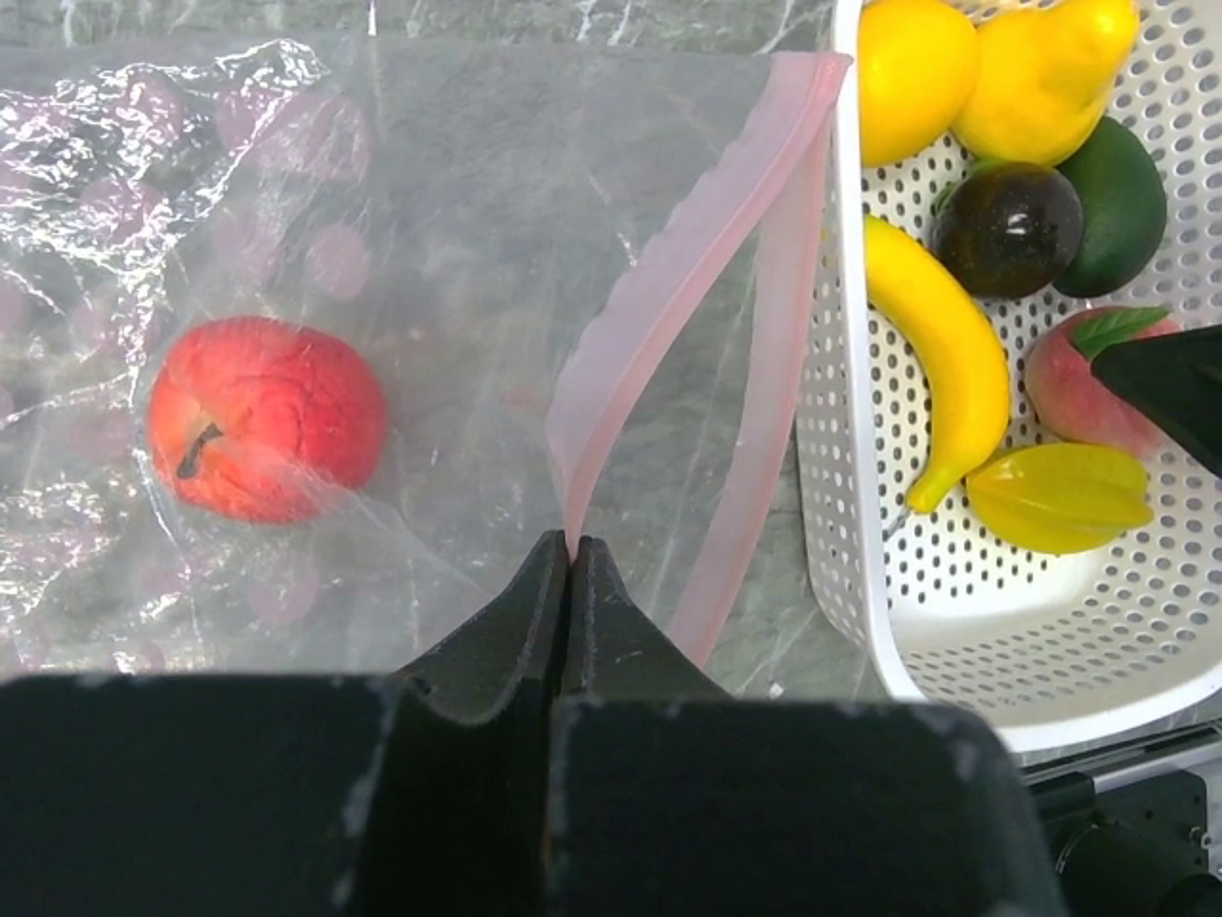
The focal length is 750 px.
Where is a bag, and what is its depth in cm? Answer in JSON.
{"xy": [421, 172], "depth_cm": 31.5}
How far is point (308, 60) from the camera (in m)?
0.300
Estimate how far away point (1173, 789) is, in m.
0.451
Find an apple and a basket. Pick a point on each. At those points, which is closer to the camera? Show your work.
Apple: at (264, 421), depth: about 23.6 cm
Basket: at (837, 516), depth: about 31.8 cm
Depths: 23.6 < 31.8
Closer: apple
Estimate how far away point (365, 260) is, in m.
0.310
